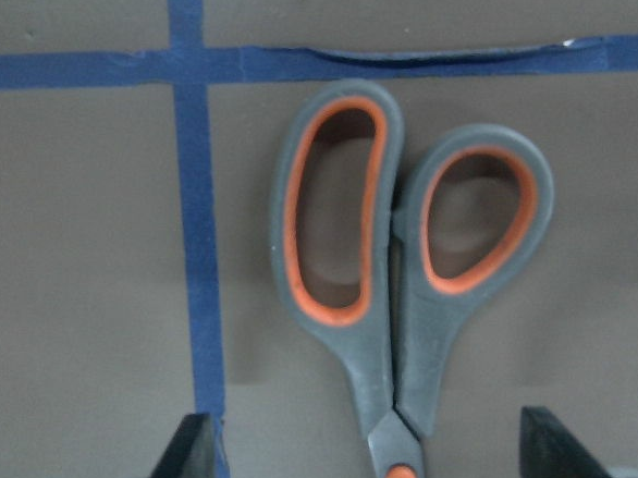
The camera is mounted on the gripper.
> How long would a straight line from pixel 218,285 to the scissors at 394,342 be? A rough figure will do.
2 in
> Camera-to-scissors at 394,342 range? A rough figure will do.
6 in
> Checking: how far is pixel 158,328 from my camera right now? A rough figure will do.
6 in
> How far into the scene is pixel 139,54, counting from the camera? A rough figure will do.
6 in
> Depth to pixel 482,408, please. A rough figure will do.
6 in
> From pixel 172,12, how far is pixel 482,408? A rough figure will do.
6 in
